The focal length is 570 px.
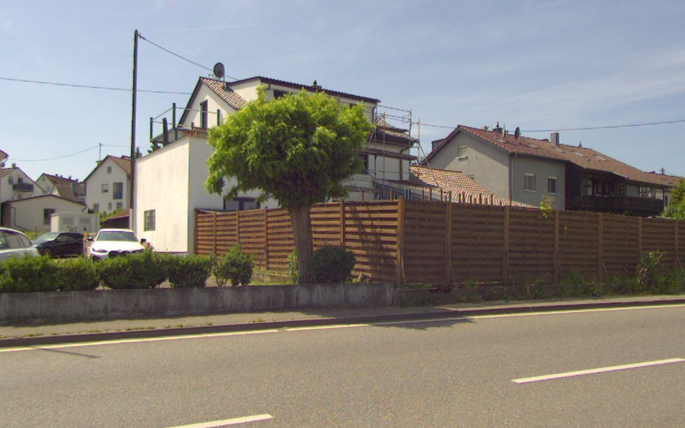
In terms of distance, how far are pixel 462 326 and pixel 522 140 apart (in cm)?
3918

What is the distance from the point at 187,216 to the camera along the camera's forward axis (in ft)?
69.7

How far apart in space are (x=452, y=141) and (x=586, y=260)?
101 ft

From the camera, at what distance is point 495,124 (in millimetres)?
48255

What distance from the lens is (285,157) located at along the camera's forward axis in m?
11.0

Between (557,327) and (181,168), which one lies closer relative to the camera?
(557,327)

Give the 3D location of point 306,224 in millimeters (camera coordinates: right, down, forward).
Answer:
(-787, 225, 12056)

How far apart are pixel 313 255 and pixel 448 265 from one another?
10.8 feet

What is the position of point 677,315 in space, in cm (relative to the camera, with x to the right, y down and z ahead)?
(645, 190, 1163)

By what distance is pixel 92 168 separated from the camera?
75.9 m

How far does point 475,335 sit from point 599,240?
9280 millimetres

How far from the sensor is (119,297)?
9.15 m

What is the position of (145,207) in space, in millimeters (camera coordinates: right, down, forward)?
(-8923, -297, 25092)

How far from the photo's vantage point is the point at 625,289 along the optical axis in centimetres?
1595

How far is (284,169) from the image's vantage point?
11520mm

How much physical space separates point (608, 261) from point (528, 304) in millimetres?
5438

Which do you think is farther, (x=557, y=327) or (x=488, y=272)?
(x=488, y=272)

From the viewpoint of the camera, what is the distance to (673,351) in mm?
8129

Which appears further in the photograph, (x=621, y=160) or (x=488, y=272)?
(x=621, y=160)

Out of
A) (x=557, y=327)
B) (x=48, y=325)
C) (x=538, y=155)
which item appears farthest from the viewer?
(x=538, y=155)

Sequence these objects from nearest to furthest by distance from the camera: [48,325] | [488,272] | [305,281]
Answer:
[48,325] < [305,281] < [488,272]

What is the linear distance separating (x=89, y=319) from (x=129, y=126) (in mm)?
20284

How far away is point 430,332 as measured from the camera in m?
8.98
